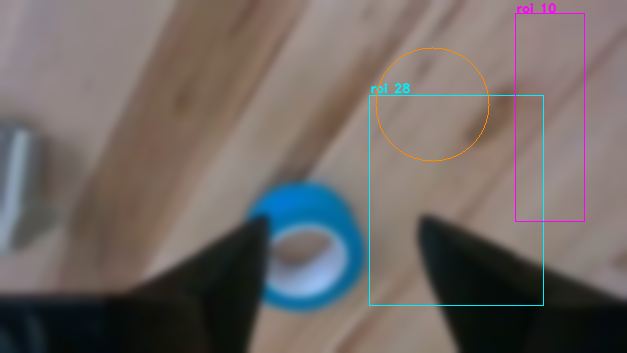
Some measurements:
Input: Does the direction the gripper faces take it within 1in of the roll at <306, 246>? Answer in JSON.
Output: {"estimate": false}
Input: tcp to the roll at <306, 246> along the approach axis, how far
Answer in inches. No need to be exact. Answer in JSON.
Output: {"estimate_in": 2}
